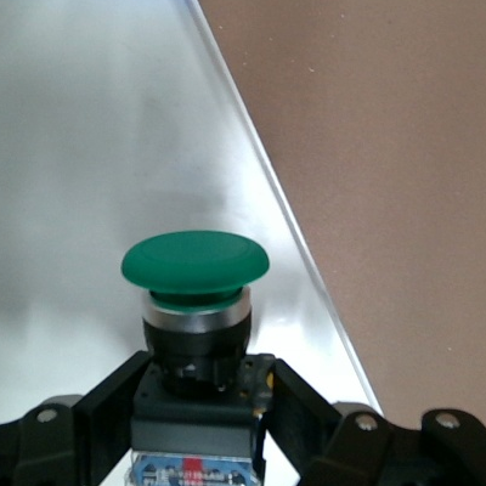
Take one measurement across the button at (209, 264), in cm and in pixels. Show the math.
True size: about 4.2 cm
Edges: (122, 264), (269, 264)
Apparent size = 269 - 122 = 147 px
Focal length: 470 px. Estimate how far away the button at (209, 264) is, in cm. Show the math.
Depth = focal length * true size / apparent size = 470 * 4.2 / 147 = 13.4 cm
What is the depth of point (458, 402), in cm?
26.0
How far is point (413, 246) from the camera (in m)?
0.250
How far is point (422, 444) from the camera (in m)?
0.104
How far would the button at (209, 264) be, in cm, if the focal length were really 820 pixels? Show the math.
Depth = focal length * true size / apparent size = 820 * 4.2 / 147 = 23.4 cm
